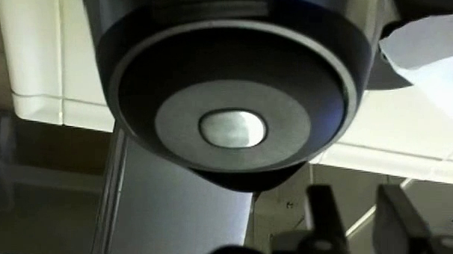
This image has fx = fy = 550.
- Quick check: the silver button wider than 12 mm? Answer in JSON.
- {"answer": true}
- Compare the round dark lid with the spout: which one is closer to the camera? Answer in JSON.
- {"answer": "round dark lid"}
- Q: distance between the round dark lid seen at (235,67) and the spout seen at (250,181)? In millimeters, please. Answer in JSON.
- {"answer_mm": 88}
